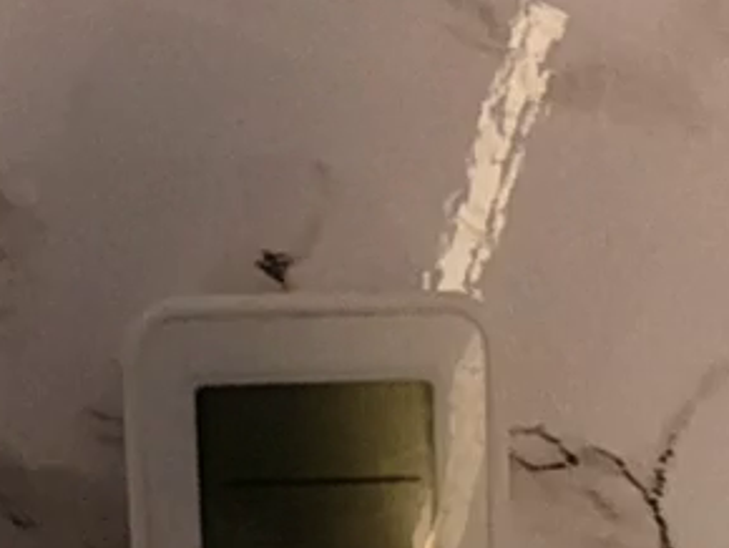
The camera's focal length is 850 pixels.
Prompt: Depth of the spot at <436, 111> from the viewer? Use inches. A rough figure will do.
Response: 4 inches

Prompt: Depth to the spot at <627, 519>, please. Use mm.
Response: 97 millimeters

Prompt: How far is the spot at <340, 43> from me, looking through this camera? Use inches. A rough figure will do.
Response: 4 inches

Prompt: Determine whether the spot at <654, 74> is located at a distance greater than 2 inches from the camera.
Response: yep

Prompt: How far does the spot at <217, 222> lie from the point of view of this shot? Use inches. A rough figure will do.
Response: 4 inches

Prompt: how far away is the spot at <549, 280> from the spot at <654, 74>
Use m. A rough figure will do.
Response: 0.03 meters

